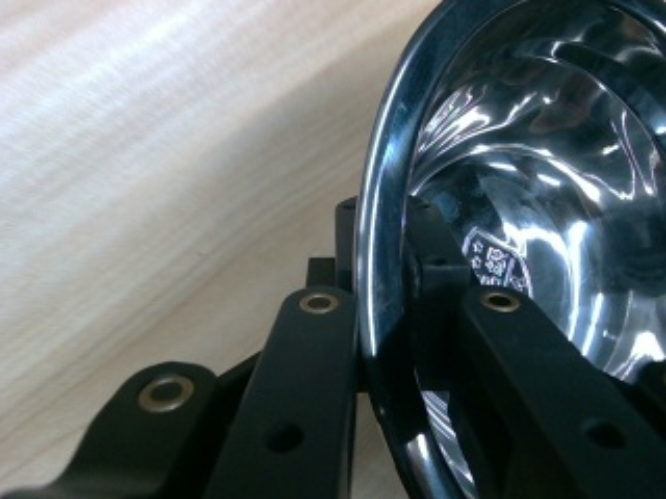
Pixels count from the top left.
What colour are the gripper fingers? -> The gripper fingers are black.
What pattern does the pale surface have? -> The pale surface has a streaky wood-grain pattern.
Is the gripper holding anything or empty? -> Holding a bowl by its rim
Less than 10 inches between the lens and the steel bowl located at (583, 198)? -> Yes.
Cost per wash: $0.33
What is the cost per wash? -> The cost per wash is $0.33.
